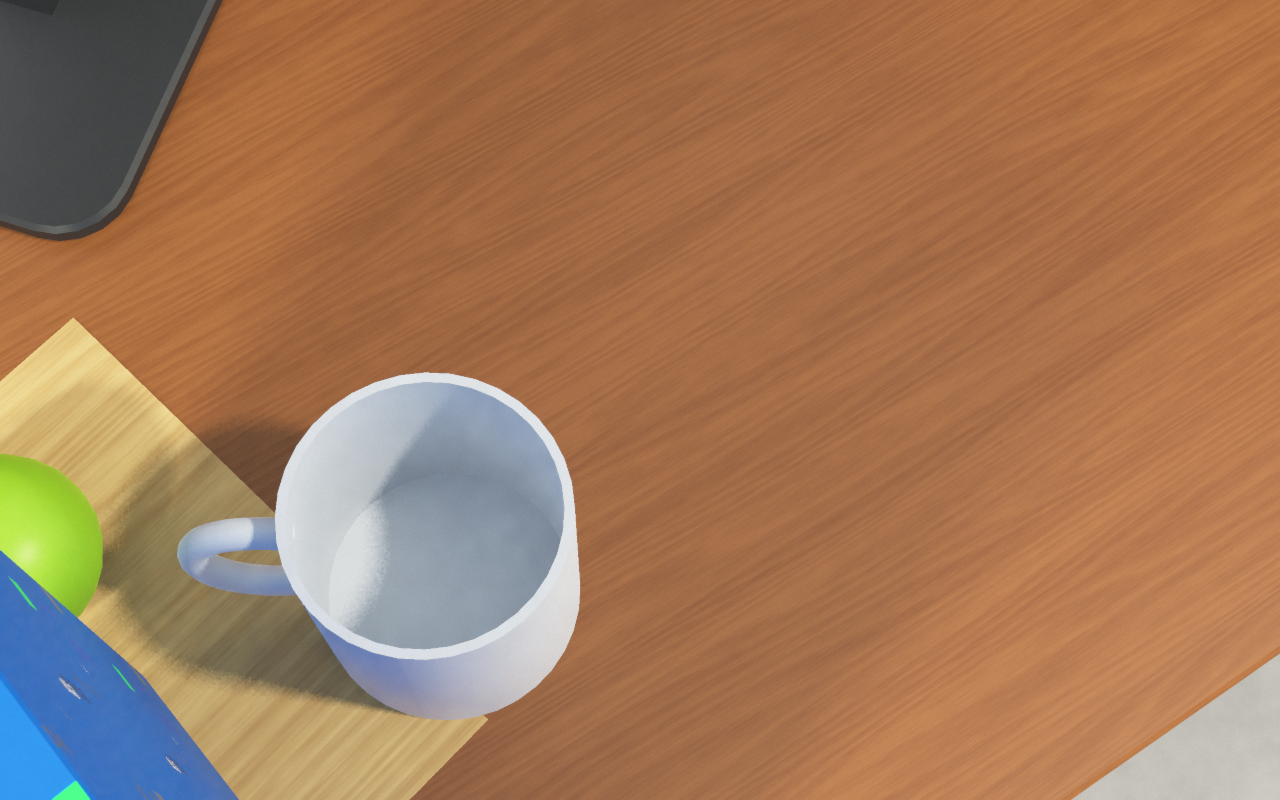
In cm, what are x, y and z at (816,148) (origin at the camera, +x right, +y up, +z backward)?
(6.6, 9.3, -70.2)

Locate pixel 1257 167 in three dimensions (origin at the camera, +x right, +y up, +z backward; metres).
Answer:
(0.229, 0.086, -0.701)

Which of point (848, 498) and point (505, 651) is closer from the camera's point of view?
point (505, 651)

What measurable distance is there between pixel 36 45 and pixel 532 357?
0.726ft

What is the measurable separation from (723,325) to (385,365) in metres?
0.12

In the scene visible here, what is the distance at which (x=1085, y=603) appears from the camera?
0.64 meters

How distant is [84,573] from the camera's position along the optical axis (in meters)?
0.60

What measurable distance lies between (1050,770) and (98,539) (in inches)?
12.64

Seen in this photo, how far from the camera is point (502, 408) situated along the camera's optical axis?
57.2 cm

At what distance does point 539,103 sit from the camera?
707 mm

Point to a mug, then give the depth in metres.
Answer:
(419, 544), 0.643 metres

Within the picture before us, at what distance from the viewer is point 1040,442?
2.176ft

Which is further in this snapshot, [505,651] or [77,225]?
[77,225]

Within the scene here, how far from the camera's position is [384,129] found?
0.70 metres

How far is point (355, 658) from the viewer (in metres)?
0.56

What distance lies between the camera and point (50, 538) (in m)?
0.59

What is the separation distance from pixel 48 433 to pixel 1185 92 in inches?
17.10
